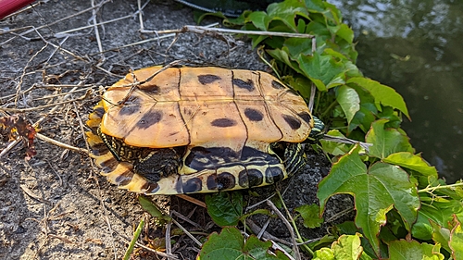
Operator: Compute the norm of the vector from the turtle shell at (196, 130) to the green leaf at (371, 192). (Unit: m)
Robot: 0.150 m
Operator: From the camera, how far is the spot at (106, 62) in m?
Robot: 0.575 m
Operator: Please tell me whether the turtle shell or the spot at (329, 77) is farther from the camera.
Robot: the spot at (329, 77)
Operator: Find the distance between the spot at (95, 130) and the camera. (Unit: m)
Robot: 0.470 m
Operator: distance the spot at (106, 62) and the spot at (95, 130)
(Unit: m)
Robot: 0.128 m
